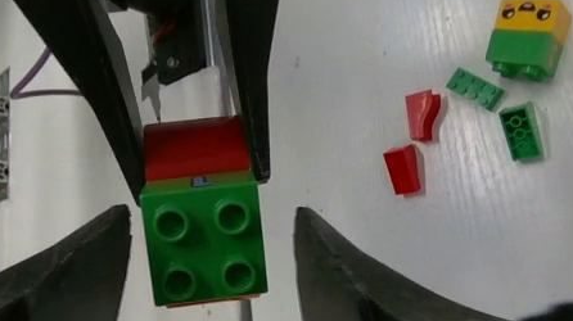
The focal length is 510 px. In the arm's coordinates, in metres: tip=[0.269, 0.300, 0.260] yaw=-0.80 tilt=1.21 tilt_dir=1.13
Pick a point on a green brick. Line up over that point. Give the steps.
Green brick: at (202, 221)
Where the gripper would land: (210, 217)
Offset right in the picture ≈ 0.009 m
Offset up in the picture ≈ -0.002 m
Picture right, in the arm's axes = (cos(yaw), sin(yaw)) = (cos(-0.80), sin(-0.80)) = (0.697, -0.717)
Picture up, in the arm's axes = (-sin(yaw), cos(yaw)) = (0.717, 0.697)
Move = offset right * picture right + offset up * picture up = 0.009 * (0.697, -0.717) + (-0.002) * (0.717, 0.697) = (0.005, -0.008) m
New position = tip + move = (0.269, 0.300) + (0.005, -0.008) = (0.274, 0.292) m
Length of the move = sqrt(0.005^2 + (-0.008)^2) = 0.009 m
Lined up already (within 0.02 m)? 0.009 < 0.02, so yes
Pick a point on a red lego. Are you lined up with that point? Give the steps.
Red lego: at (402, 158)
Where the gripper would land: (210, 217)
Offset right in the picture ≈ -0.044 m, ignoring height (the point only appears right of the landing spot because of the viewpoint)
Offset up in the picture ≈ 0.054 m
Picture right, in the arm's axes = (cos(yaw), sin(yaw)) = (cos(-0.80), sin(-0.80)) = (0.697, -0.717)
Picture up, in the arm's axes = (-sin(yaw), cos(yaw)) = (0.717, 0.697)
Move = offset right * picture right + offset up * picture up = -0.044 * (0.697, -0.717) + 0.054 * (0.717, 0.697) = (0.008, 0.069) m
New position = tip + move = (0.269, 0.300) + (0.008, 0.069) = (0.277, 0.369) m
Length of the move = sqrt(0.008^2 + 0.069^2) = 0.069 m
Lined up (within 0.02 m)? 0.069 >= 0.02, so no
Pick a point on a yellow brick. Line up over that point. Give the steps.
Yellow brick: at (519, 13)
Where the gripper would land: (210, 217)
Offset right in the picture ≈ 0.042 m
Offset up in the picture ≈ 0.126 m
Picture right, in the arm's axes = (cos(yaw), sin(yaw)) = (cos(-0.80), sin(-0.80)) = (0.697, -0.717)
Picture up, in the arm's axes = (-sin(yaw), cos(yaw)) = (0.717, 0.697)
Move = offset right * picture right + offset up * picture up = 0.042 * (0.697, -0.717) + 0.126 * (0.717, 0.697) = (0.120, 0.058) m
New position = tip + move = (0.269, 0.300) + (0.120, 0.058) = (0.389, 0.358) m
Length of the move = sqrt(0.120^2 + 0.058^2) = 0.133 m
Lined up already (within 0.02 m)? 0.133 >= 0.02, so no
